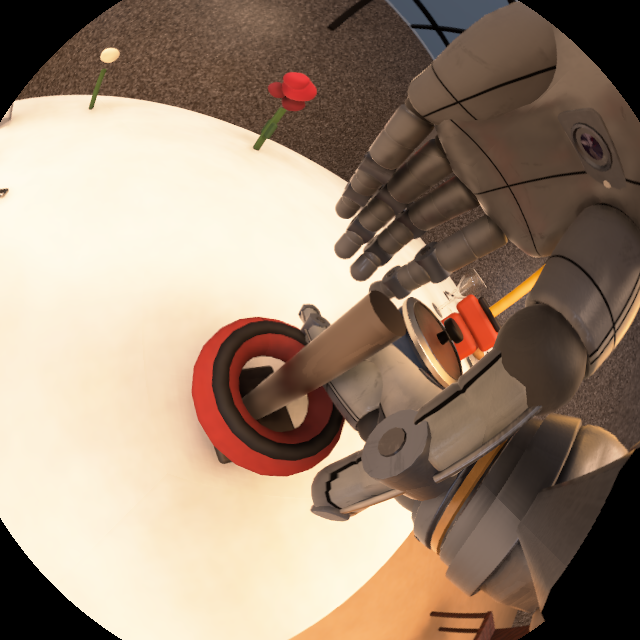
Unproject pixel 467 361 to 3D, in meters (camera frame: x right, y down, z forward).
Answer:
(0.544, 0.153, 0.706)

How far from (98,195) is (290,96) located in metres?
0.63

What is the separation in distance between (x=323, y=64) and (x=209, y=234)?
5465 millimetres

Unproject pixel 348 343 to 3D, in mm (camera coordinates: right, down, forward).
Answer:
(10, 8, 80)

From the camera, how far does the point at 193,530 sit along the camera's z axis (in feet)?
0.29

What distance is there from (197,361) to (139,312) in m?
0.11

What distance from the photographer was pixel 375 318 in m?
0.07

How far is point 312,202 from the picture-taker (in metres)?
0.58

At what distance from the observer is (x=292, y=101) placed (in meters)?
0.49

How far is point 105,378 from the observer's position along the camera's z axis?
4.33 inches

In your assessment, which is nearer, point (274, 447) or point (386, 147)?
point (386, 147)

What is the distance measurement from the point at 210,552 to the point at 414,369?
0.19 meters

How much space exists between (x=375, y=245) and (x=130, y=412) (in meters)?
0.20

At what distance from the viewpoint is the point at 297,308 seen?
0.29 metres

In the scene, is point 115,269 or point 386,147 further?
point 115,269

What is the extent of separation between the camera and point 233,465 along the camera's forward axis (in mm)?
140

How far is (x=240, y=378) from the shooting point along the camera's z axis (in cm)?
16.8

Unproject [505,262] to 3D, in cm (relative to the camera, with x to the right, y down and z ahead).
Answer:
(431.4, -133.7, 391.8)

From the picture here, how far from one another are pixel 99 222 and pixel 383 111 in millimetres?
6478

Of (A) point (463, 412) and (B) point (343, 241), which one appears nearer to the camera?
(A) point (463, 412)

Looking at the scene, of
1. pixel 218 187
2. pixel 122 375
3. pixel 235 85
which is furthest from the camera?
pixel 235 85

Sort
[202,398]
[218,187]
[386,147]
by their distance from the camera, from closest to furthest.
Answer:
[386,147] → [202,398] → [218,187]

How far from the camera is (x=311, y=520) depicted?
5.61 inches
